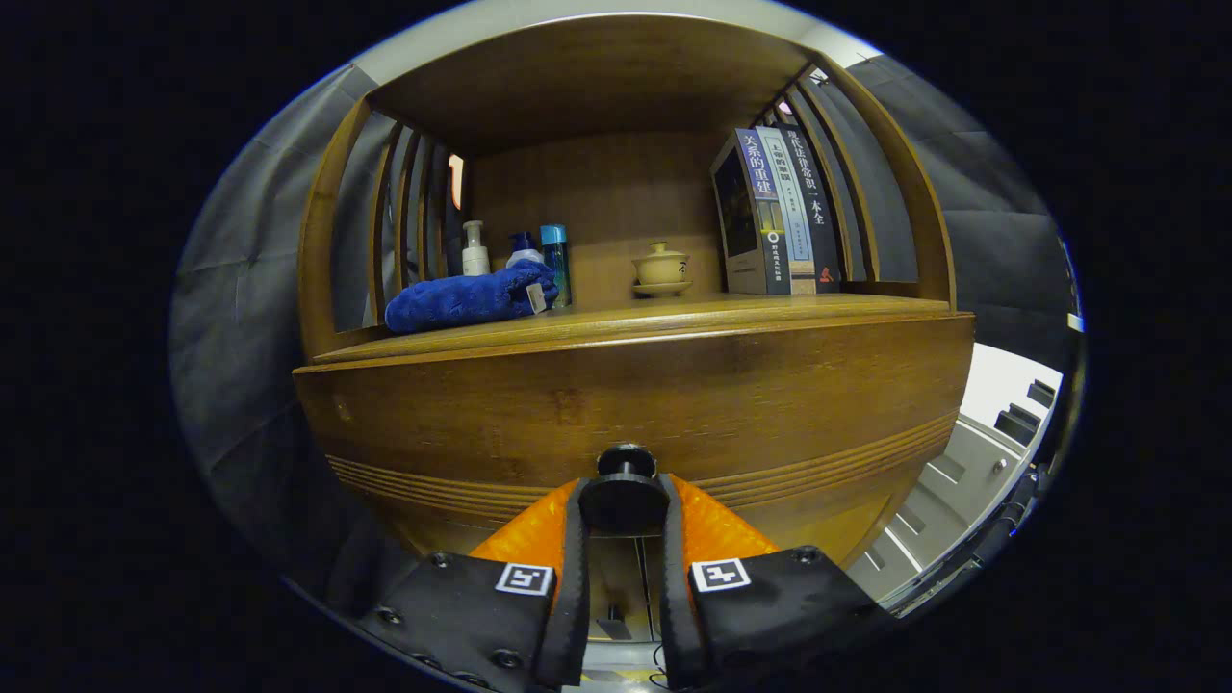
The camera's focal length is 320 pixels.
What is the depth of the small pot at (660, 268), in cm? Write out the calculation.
Real size ≈ 7.7 cm
Opposite edges: (633, 263), (686, 263)
Size in pixels = 686 - 633 = 53 px
Depth = focal length × real size / size in pixels = 320 × 7.7 / 53 = 46.5 cm
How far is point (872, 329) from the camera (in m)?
0.14
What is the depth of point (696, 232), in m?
0.51
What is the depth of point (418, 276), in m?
0.36
